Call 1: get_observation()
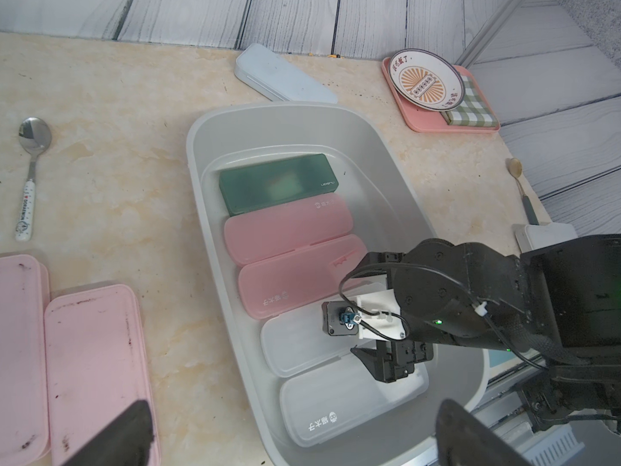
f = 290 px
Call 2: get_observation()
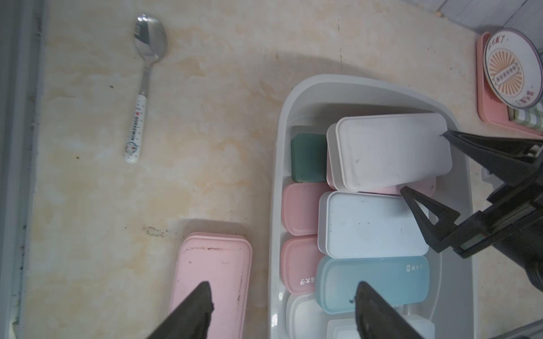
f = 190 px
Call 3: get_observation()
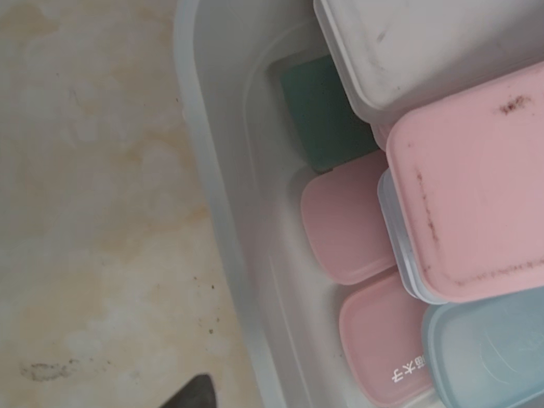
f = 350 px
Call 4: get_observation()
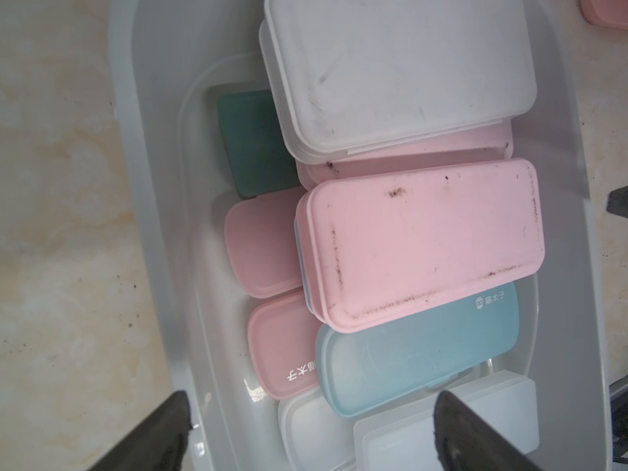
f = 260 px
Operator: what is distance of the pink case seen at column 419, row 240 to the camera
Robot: 0.175m
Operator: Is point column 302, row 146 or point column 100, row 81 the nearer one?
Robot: point column 302, row 146
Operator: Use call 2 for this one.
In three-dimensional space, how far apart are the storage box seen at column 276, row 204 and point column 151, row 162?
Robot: 0.174m
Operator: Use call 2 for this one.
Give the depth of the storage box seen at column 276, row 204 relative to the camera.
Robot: 0.203m
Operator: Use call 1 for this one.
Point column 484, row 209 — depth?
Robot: 0.646m
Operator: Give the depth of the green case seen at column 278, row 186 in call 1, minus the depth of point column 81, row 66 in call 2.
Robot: 0.222m
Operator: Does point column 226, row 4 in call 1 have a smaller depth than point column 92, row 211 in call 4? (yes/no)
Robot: no
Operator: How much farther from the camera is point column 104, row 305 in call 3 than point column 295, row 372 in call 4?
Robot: 0.055m
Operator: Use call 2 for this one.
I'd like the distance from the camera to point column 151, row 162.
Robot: 0.245m
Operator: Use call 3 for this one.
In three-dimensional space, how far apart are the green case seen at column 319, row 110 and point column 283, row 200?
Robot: 0.066m
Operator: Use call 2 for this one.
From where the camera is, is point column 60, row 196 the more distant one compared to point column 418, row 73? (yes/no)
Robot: no
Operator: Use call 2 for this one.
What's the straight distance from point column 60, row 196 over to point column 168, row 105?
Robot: 0.154m
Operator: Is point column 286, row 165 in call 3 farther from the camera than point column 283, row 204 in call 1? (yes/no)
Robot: no
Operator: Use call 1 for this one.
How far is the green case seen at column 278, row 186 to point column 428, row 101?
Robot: 0.460m
